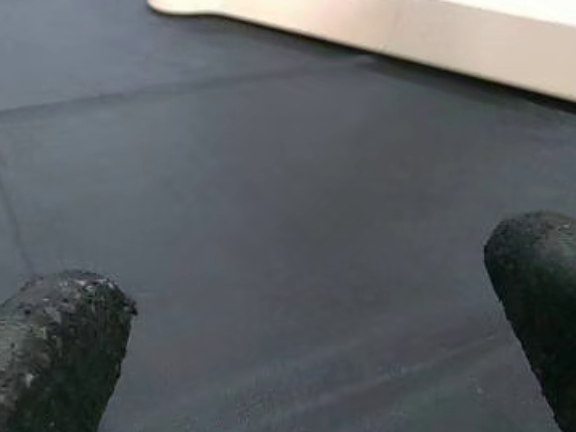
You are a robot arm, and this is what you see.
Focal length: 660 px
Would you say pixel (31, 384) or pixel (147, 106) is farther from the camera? pixel (147, 106)
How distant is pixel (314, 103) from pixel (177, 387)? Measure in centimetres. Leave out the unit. 18.9
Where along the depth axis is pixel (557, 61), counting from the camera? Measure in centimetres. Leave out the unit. 32.6
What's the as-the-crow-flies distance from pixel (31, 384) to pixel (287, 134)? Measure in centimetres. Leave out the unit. 24.3
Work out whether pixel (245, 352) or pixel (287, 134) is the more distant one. pixel (287, 134)
